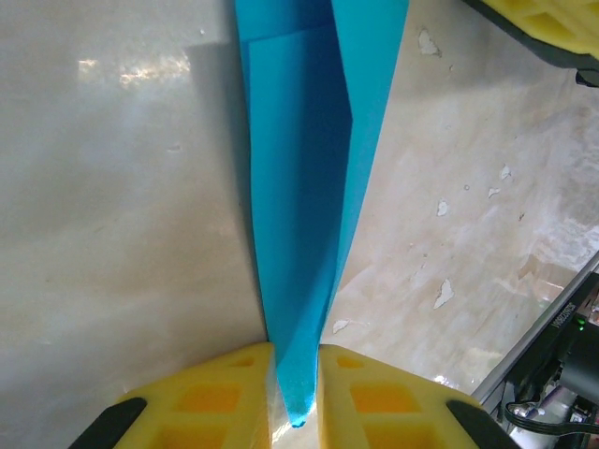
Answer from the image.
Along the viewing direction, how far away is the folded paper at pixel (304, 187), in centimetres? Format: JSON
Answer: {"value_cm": 7.8}
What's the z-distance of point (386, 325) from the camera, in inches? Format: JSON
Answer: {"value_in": 5.1}
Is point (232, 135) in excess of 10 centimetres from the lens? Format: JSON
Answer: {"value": false}
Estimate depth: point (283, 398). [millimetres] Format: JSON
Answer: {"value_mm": 103}
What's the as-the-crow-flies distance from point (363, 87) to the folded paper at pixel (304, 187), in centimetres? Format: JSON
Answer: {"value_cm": 2.5}
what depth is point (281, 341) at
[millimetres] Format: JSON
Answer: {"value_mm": 92}
